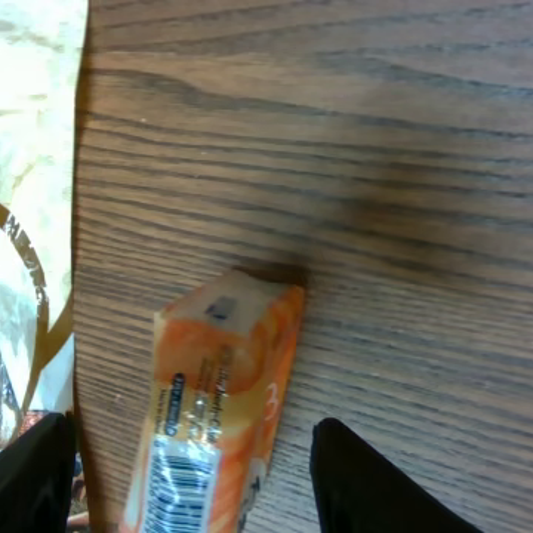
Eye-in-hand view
In the end effector's own frame, reaching the packet at (x=228, y=327) takes a move of 0.7 cm to the right, 1.7 cm up and 1.4 cm forward.
